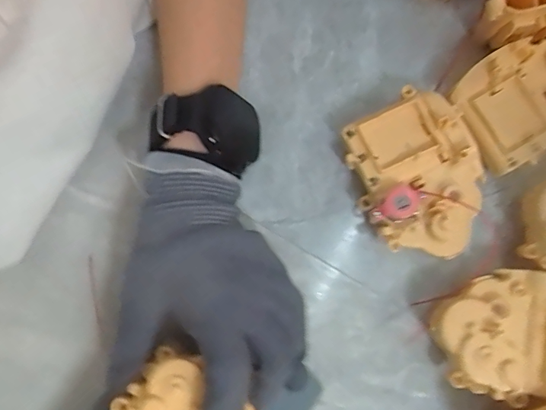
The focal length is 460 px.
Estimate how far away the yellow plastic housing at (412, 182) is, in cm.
28.3
